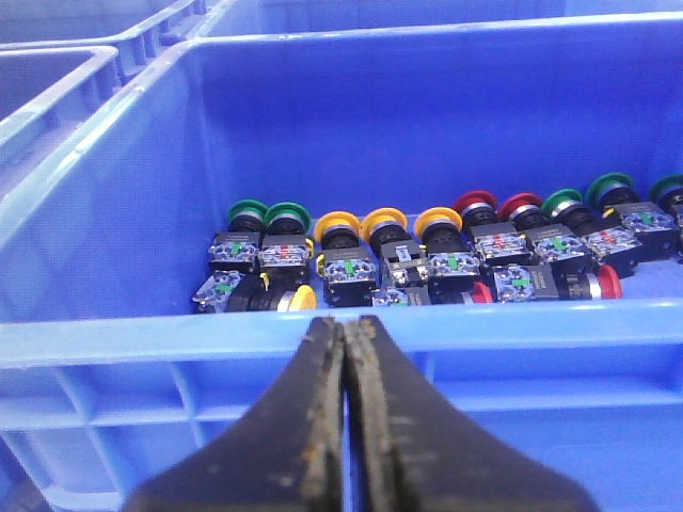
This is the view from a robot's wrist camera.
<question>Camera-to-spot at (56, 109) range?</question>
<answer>around 0.301 meters</answer>
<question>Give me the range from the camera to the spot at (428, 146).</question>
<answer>around 0.428 meters</answer>
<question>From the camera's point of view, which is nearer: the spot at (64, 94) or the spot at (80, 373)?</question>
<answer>the spot at (80, 373)</answer>
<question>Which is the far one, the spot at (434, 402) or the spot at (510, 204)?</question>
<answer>the spot at (510, 204)</answer>
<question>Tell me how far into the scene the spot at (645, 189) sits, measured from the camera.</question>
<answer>around 0.452 meters</answer>
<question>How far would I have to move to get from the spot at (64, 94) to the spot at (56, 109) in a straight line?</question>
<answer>around 0.013 meters</answer>
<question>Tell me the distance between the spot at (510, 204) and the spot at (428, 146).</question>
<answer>around 0.080 meters</answer>
